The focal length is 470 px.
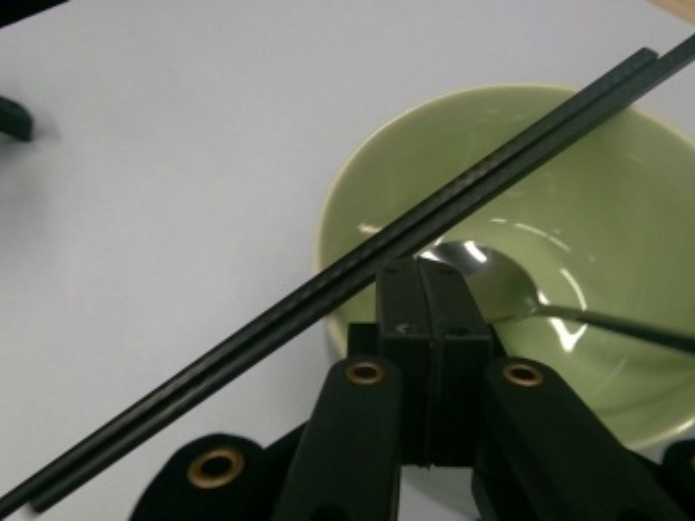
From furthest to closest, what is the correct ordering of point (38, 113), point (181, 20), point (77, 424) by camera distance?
point (181, 20) → point (38, 113) → point (77, 424)

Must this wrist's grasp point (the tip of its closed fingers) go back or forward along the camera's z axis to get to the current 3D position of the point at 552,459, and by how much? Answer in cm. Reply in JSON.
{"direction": "back", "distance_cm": 5.9}

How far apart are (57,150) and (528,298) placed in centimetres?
27.2

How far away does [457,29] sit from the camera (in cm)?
28.7

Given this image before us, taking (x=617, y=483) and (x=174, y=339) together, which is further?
(x=174, y=339)

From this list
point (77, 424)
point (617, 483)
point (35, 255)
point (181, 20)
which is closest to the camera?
point (617, 483)

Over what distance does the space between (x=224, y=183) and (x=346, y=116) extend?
7.6 cm

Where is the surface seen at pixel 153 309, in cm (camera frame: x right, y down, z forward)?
(-8.8, 2.2, 21.7)

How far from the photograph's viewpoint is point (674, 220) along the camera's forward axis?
145 mm

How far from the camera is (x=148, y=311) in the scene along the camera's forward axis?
0.217 meters

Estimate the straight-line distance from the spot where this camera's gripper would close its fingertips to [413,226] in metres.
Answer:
0.024

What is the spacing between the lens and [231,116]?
27.5cm

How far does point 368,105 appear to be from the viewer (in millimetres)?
264

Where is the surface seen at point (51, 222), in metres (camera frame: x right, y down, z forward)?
(-0.155, -0.020, 0.253)

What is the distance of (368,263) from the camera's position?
0.123 m

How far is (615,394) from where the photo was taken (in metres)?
0.146

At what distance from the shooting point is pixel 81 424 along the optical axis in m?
0.195

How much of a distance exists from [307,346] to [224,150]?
0.412 ft

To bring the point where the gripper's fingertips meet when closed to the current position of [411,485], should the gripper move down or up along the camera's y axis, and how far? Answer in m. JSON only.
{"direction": "down", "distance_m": 0.071}

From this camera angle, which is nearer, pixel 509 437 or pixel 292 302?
pixel 509 437

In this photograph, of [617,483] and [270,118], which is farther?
[270,118]

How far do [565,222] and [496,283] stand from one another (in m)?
0.037

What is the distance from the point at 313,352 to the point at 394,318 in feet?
0.388

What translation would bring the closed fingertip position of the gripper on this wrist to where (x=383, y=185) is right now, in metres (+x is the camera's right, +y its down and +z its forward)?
(-0.001, -0.035, 0.054)

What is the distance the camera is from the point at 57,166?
0.275 m

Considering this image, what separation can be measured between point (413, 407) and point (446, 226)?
6.5 centimetres

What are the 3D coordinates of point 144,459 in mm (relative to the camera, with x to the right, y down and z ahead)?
(-78, 77, 184)
